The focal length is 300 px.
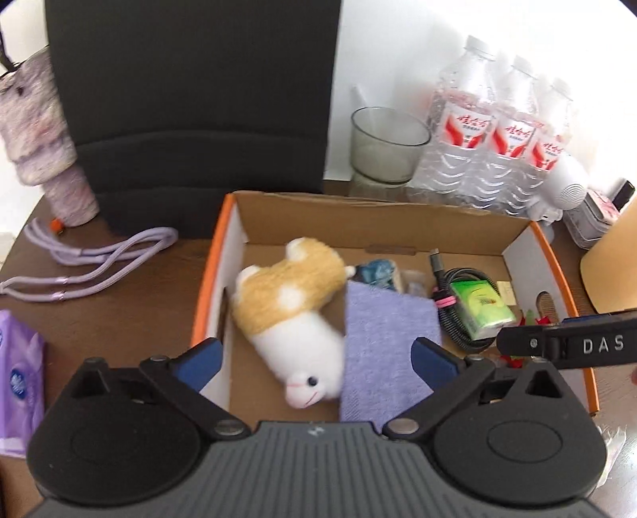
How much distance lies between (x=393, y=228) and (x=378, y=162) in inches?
2.67

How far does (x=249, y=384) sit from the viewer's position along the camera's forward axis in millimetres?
225

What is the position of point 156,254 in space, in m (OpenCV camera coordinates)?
(-0.174, -0.014, 0.291)

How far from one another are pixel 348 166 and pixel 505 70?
230mm

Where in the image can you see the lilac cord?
(92, 259)

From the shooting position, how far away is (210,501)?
3.6 centimetres

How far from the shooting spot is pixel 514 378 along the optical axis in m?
0.076

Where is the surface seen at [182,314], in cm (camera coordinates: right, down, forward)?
(-12.5, 4.4, 25.6)

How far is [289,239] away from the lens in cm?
29.8

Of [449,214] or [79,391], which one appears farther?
[449,214]

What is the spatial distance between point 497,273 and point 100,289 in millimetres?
445

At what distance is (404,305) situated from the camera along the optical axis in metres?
0.240

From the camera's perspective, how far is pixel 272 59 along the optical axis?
0.163 meters

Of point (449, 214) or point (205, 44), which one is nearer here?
point (205, 44)

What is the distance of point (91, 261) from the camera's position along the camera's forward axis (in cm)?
26.3

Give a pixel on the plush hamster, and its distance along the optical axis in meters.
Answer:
(287,303), 0.210 meters

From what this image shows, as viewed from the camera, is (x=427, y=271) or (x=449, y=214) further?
(x=427, y=271)

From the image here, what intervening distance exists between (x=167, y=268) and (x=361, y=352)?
210 mm

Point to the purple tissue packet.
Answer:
(20, 383)

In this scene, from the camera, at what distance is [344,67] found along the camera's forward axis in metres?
0.261
